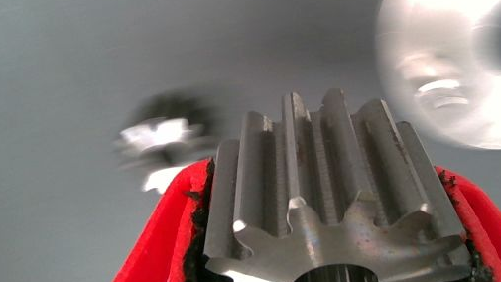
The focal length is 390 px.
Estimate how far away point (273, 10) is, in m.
0.172
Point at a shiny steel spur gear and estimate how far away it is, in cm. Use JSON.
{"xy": [332, 219], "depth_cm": 6.6}
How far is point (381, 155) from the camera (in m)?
0.076
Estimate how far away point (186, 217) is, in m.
0.074
